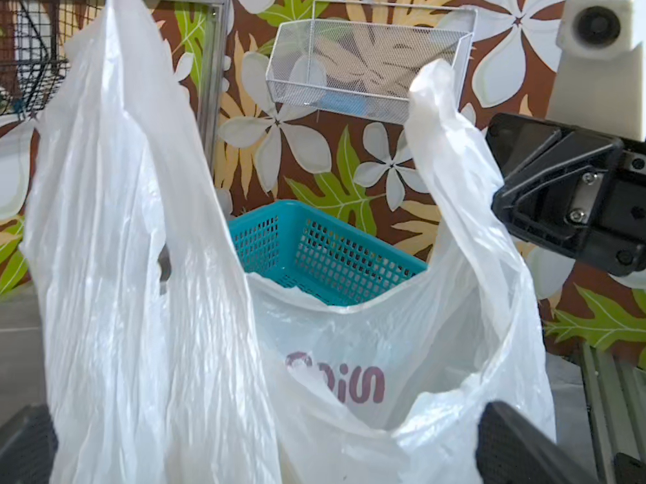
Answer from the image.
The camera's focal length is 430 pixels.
1. From fingertips to the bag seen at column 159, row 470, what's the distance?
88 millimetres
